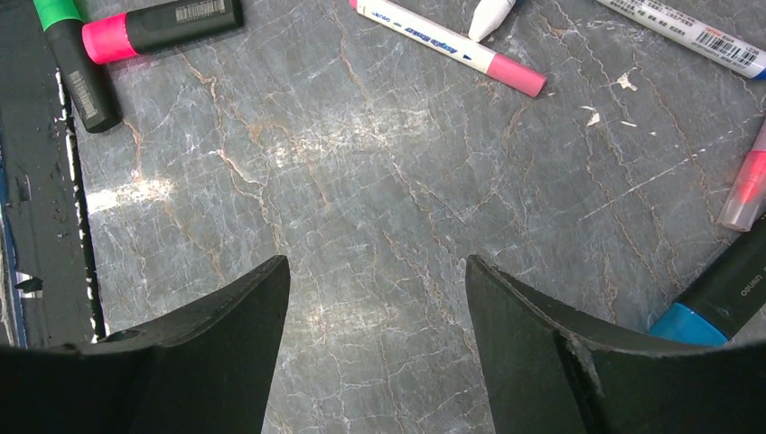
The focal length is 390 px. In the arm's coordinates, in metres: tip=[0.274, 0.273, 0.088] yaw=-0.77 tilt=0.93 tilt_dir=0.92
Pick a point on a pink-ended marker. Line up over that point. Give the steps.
Pink-ended marker: at (480, 63)
Going straight down, the gripper lands at: (400, 251)
Gap right in the picture ≈ 0.046 m
Gap up in the picture ≈ 0.105 m
Picture right, in the arm's axes = (cos(yaw), sin(yaw)) = (cos(-0.77), sin(-0.77)) = (0.718, -0.696)
Picture up, in the arm's axes = (-sin(yaw), cos(yaw)) = (0.696, 0.718)
Move = gap right × picture right + gap up × picture up = 0.046 × (0.718, -0.696) + 0.105 × (0.696, 0.718) = (0.106, 0.043) m
New position = tip + move = (0.274, 0.273) + (0.106, 0.043) = (0.380, 0.316) m
Length of the move = √(0.106² + 0.043²) = 0.114 m
Lined up before the move (within 0.02 m)? 0.114 ≥ 0.02, so no
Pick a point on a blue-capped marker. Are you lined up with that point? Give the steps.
Blue-capped marker: at (727, 50)
Going straight down, the gripper lands at: (400, 251)
Gap right in the picture ≈ 0.163 m
Gap up in the picture ≈ 0.100 m
Picture right, in the arm's axes = (cos(yaw), sin(yaw)) = (cos(-0.77), sin(-0.77)) = (0.718, -0.696)
Picture up, in the arm's axes = (-sin(yaw), cos(yaw)) = (0.696, 0.718)
Move = gap right × picture right + gap up × picture up = 0.163 × (0.718, -0.696) + 0.100 × (0.696, 0.718) = (0.187, -0.042) m
New position = tip + move = (0.274, 0.273) + (0.187, -0.042) = (0.461, 0.231) m
Length of the move = √(0.187² + (-0.042)²) = 0.192 m
Lined up (within 0.02 m)? 0.192 ≥ 0.02, so no
